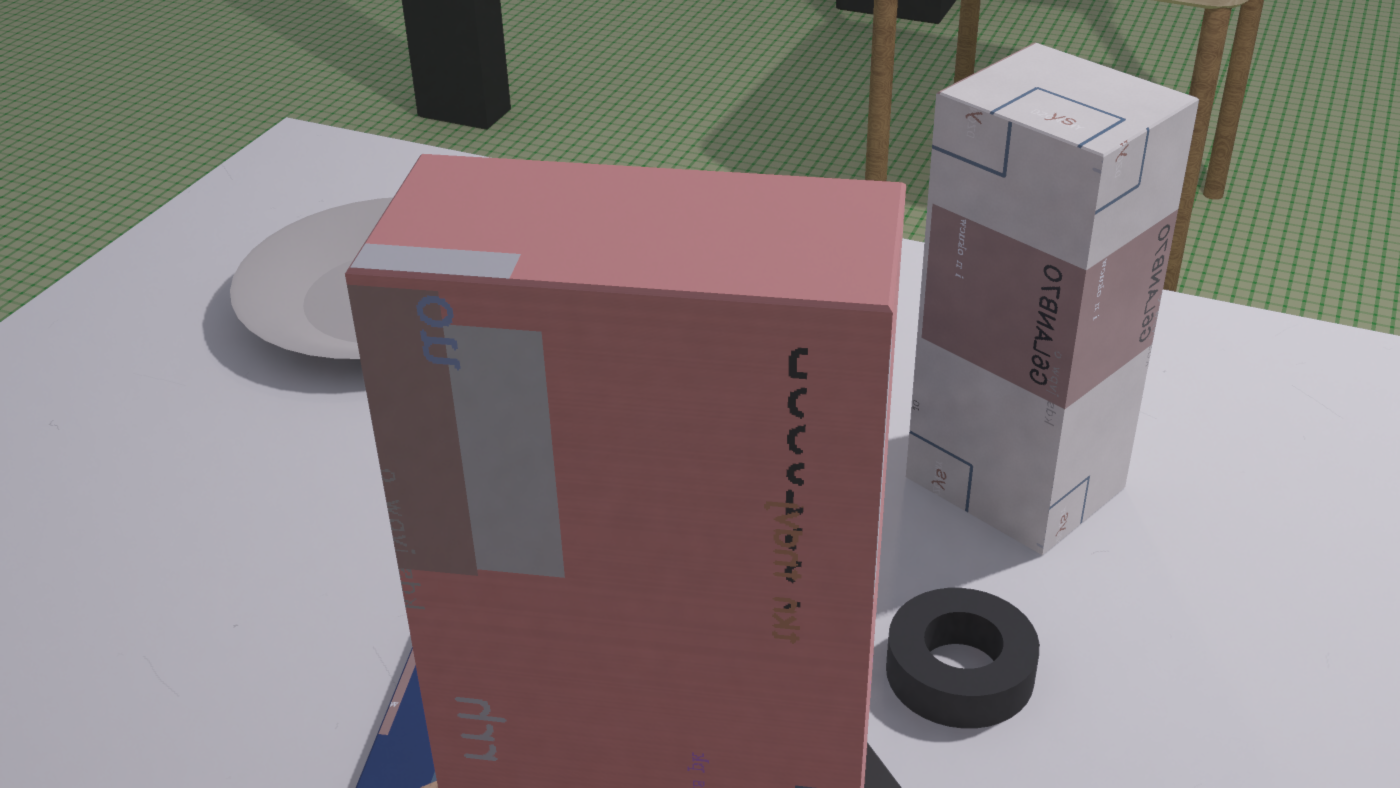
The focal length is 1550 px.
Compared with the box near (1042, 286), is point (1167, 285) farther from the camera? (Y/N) Y
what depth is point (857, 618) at 27.6 cm
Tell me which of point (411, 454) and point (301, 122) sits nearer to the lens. point (411, 454)
